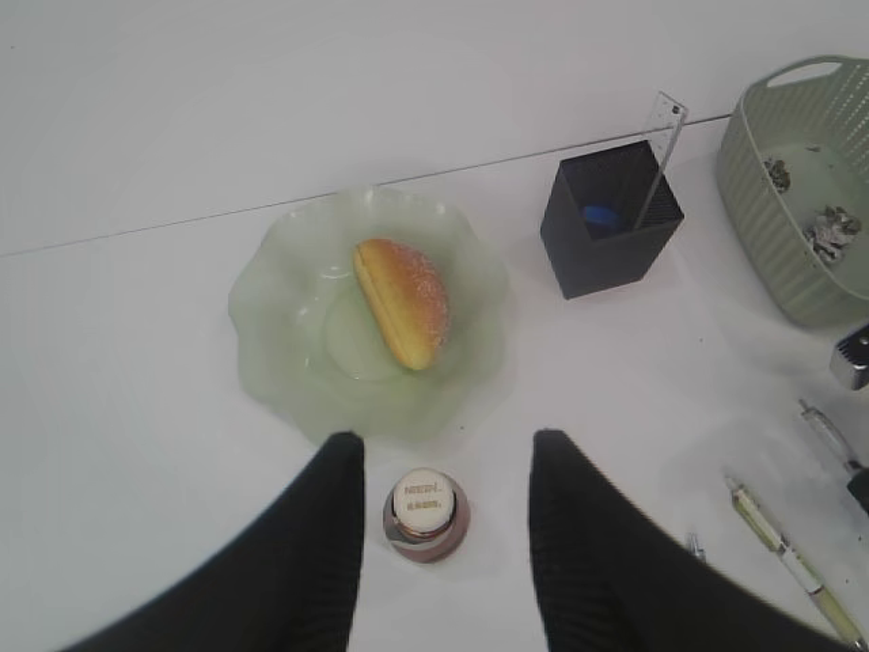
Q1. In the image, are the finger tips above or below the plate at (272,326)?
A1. Below

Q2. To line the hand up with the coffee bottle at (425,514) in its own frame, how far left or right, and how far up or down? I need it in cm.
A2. Left 0.9 cm; down 15.5 cm

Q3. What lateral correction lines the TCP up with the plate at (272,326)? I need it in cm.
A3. Left 13.5 cm

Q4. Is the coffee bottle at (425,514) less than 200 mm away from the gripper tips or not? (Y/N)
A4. N

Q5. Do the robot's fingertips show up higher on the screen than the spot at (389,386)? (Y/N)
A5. N

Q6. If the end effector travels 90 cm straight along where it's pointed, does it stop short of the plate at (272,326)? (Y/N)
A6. N

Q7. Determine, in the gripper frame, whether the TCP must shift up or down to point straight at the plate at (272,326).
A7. Down

